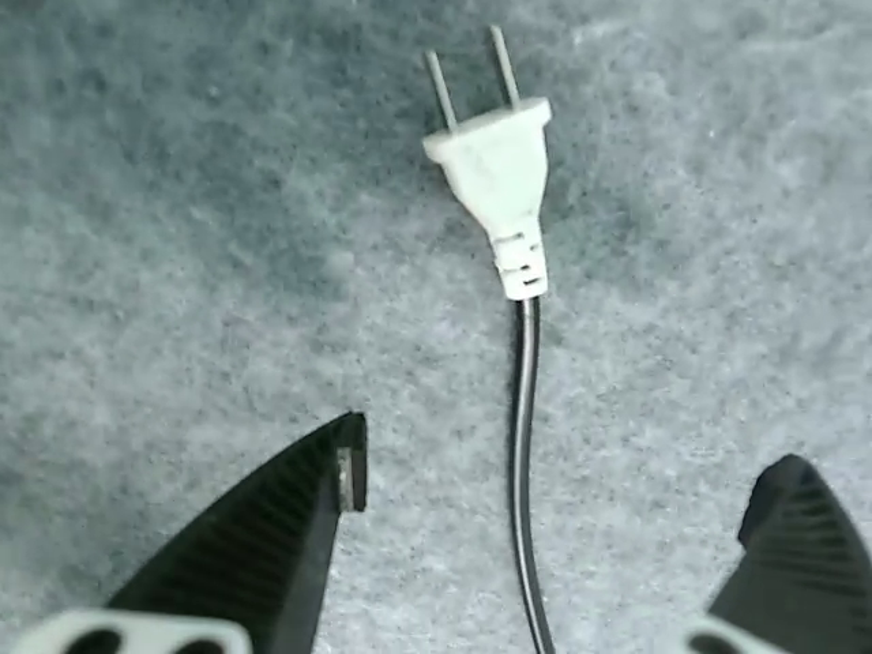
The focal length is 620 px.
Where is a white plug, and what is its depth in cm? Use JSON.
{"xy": [492, 156], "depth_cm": 12.3}
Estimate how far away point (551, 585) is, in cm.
17.9
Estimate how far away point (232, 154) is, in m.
0.133
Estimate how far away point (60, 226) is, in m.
0.137
